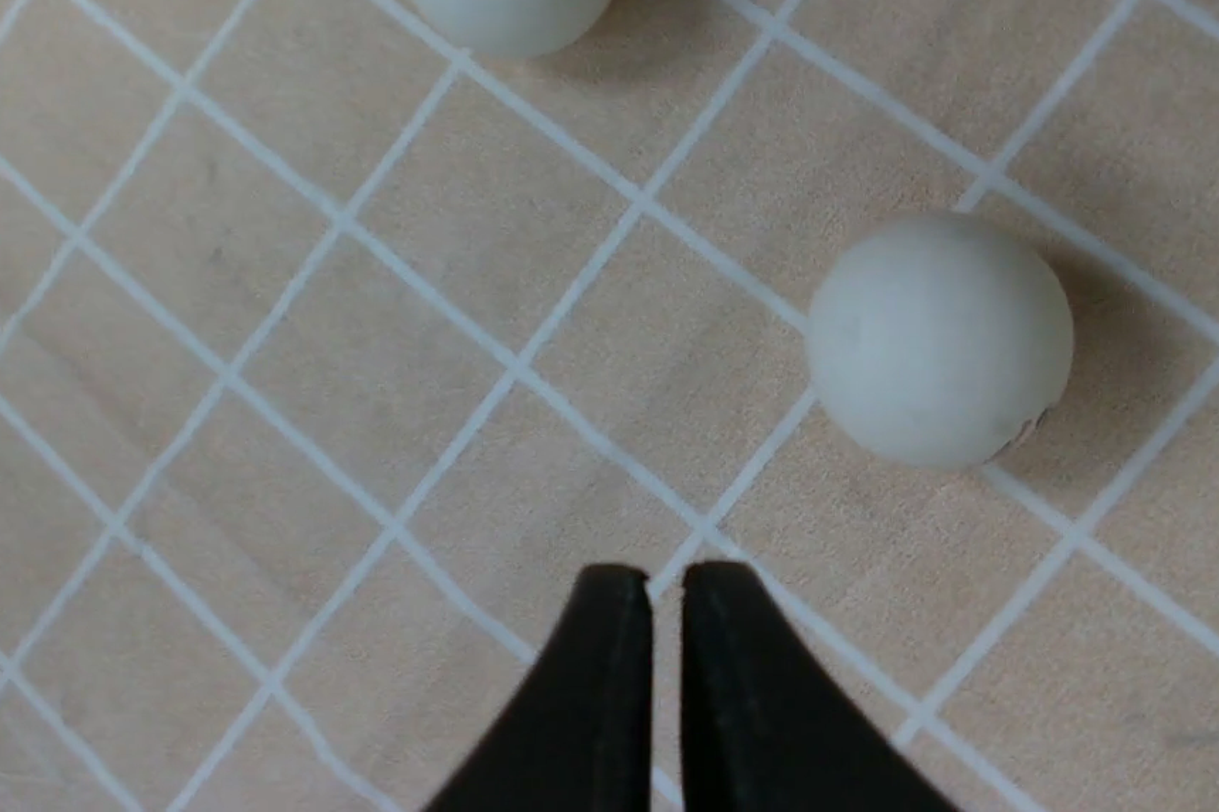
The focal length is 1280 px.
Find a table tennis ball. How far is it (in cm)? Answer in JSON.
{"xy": [940, 335], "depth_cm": 18.3}
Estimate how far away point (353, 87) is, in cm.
25.7
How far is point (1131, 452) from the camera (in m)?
0.209
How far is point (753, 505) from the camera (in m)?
0.226
